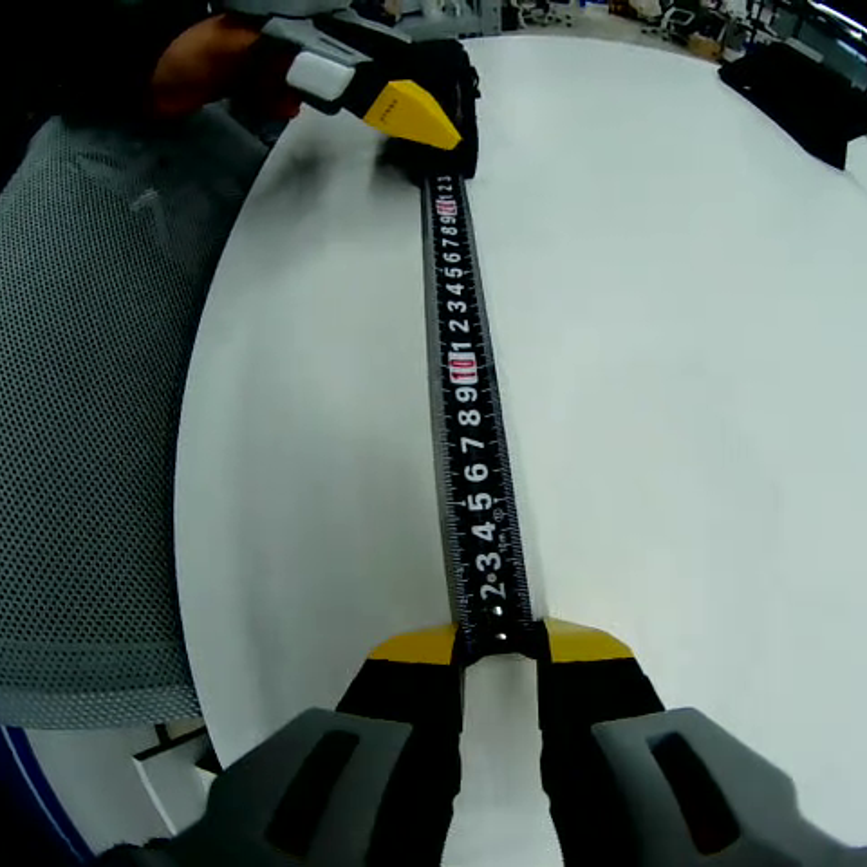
**What's the grasp width for the tape measure at pixel (x=472, y=468)? Answer in a sentence.**
I'd say 24 millimetres.

